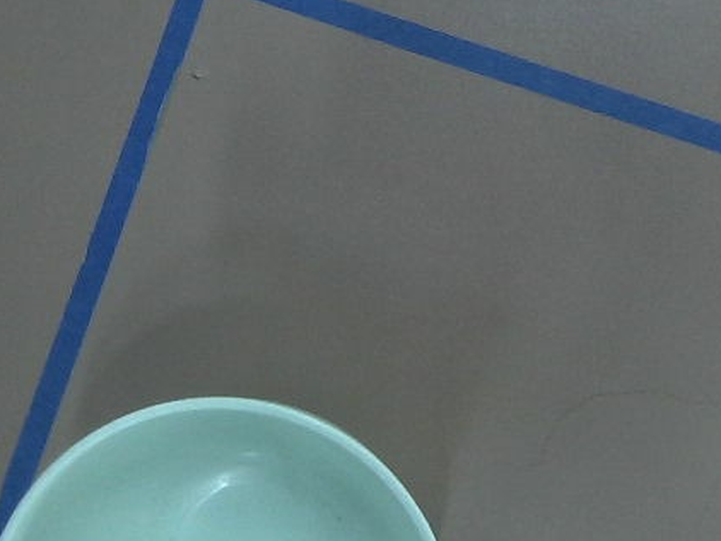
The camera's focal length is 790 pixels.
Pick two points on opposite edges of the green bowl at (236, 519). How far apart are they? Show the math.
True size ≈ 11.7 cm
Edges: (12, 518), (422, 518)
Size in the image = 422 − 12 = 410 px
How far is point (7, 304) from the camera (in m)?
0.284
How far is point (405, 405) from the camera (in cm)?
28.1
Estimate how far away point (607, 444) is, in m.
0.280
